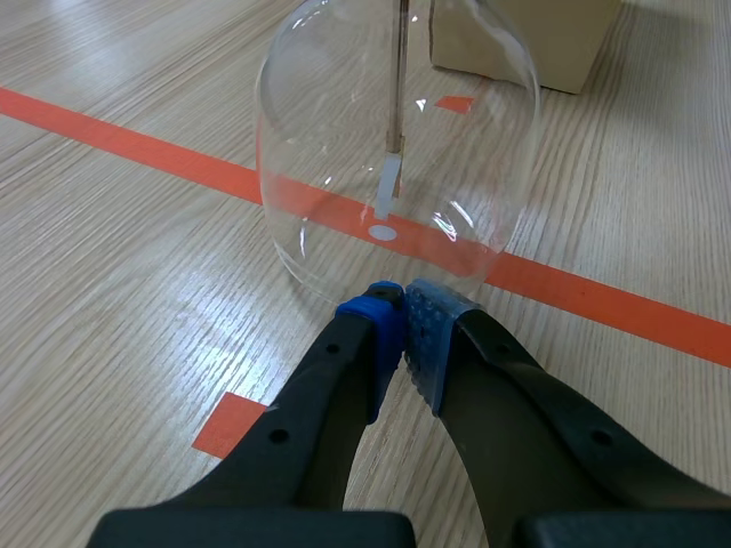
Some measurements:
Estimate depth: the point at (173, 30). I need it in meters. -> 0.317
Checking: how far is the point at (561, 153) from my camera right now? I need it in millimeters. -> 235
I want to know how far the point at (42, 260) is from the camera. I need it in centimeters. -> 18.2
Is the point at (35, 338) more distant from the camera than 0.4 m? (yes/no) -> no
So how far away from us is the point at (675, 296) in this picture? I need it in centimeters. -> 17.7
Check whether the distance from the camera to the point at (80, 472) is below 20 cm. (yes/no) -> yes
